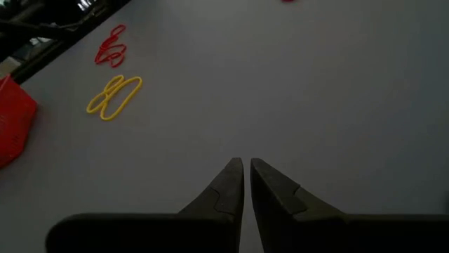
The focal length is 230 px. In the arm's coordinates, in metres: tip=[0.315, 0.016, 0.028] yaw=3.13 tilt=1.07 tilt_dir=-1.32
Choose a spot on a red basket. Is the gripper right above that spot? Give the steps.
Red basket: pixel (17, 104)
Going straight down, the gripper lands at: (273, 196)
Offset right in the image ≈ -0.359 m
Offset up in the image ≈ 0.187 m
Image right, in the arm's axes = (cos(yaw), sin(yaw)) = (cos(3.13), sin(3.13)) = (-1.000, 0.012)
Image up, in the arm's axes = (-sin(yaw), cos(yaw)) = (-0.012, -1.000)
Move = offset right * image right + offset up * image up = -0.359 * (-1.000, 0.012) + 0.187 * (-0.012, -1.000) = (0.357, -0.191) m
Target = tip + move = (0.315, 0.016) + (0.357, -0.191) = (0.672, -0.175) m
Length of the move = sqrt(0.357^2 + (-0.191)^2) = 0.405 m
Lined up (within 0.02 m)? 0.405 >= 0.02, so no
